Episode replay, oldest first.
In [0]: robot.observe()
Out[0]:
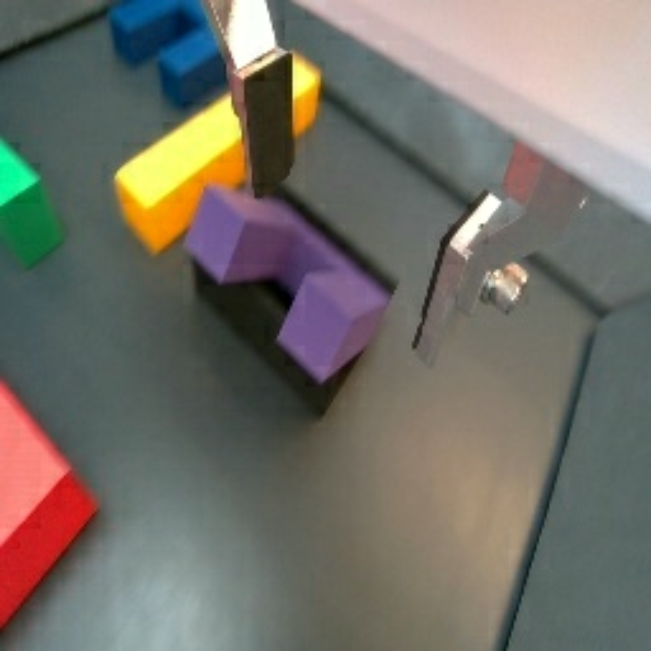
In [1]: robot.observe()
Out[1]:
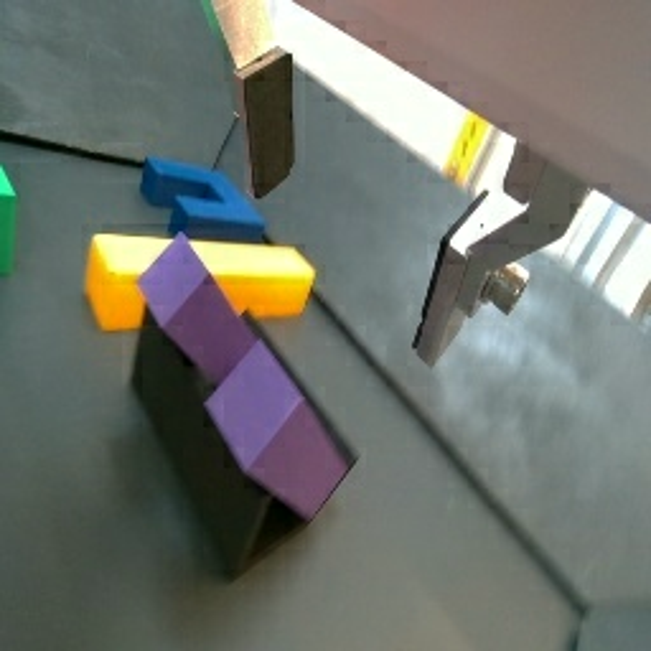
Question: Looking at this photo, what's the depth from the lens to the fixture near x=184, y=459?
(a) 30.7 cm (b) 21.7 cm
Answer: b

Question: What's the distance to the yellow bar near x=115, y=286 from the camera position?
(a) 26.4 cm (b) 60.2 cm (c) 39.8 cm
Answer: a

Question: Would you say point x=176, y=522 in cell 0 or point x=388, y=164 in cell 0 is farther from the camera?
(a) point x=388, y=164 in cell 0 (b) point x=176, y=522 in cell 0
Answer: a

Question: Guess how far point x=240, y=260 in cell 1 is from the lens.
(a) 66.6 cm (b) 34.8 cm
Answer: b

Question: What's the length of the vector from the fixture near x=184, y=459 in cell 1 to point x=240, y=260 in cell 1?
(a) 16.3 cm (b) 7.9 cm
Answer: a

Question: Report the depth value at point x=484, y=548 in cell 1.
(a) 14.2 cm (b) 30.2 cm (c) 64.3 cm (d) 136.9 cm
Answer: b

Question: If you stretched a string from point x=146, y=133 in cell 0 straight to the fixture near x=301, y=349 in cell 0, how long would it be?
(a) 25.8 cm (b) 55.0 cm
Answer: a

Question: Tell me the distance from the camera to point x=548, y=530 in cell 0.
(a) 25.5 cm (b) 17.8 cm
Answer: a

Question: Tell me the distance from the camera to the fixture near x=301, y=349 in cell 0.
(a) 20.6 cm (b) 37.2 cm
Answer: a

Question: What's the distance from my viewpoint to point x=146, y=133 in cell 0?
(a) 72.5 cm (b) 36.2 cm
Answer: b

